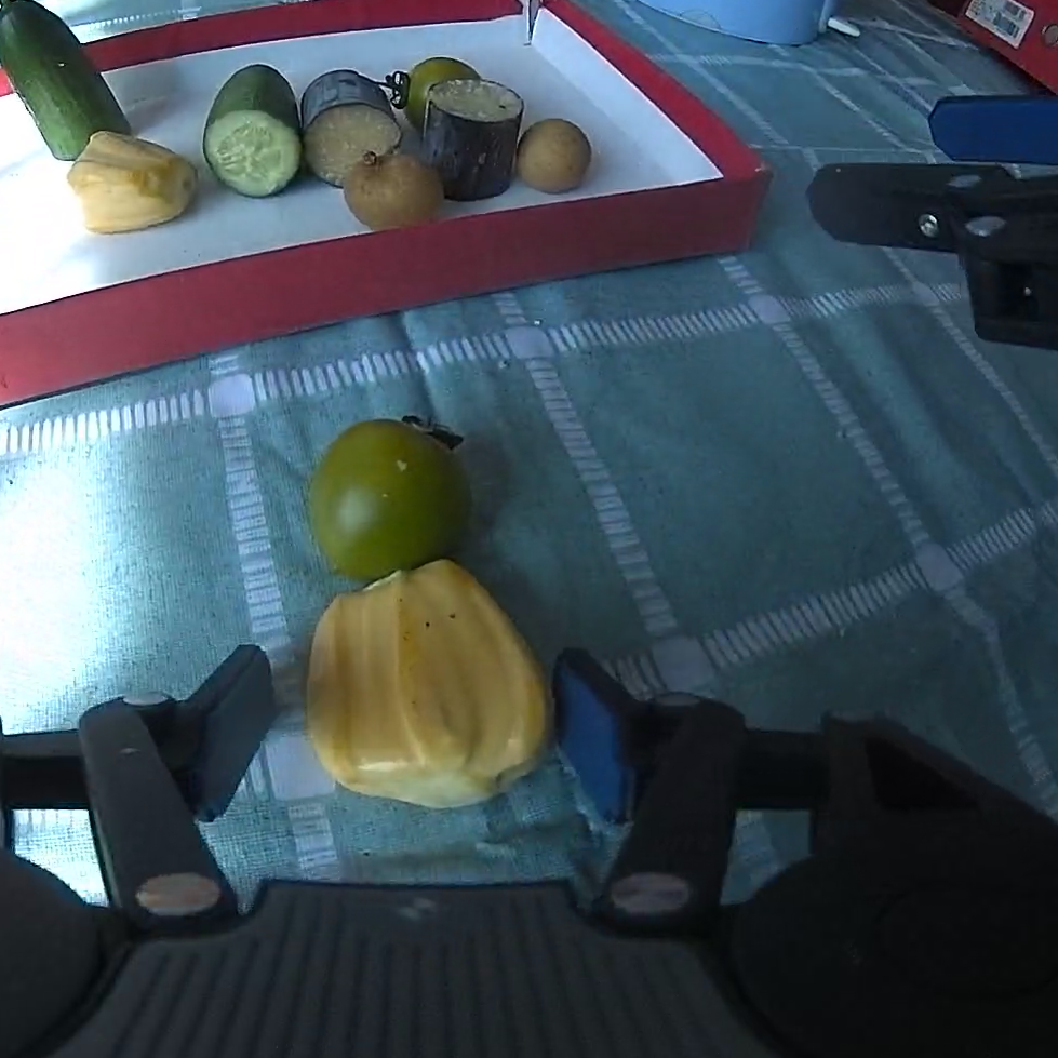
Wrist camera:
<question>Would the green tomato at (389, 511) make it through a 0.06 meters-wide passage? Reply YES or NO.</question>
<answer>YES</answer>
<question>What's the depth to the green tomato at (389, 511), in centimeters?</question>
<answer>About 16.7 centimeters from the camera.</answer>
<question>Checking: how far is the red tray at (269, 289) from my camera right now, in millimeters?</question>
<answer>Looks like 211 millimeters.</answer>
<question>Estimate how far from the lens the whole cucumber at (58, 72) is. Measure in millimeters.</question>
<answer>About 255 millimeters.</answer>
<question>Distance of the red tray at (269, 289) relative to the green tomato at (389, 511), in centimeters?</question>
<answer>Close to 8.0 centimeters.</answer>
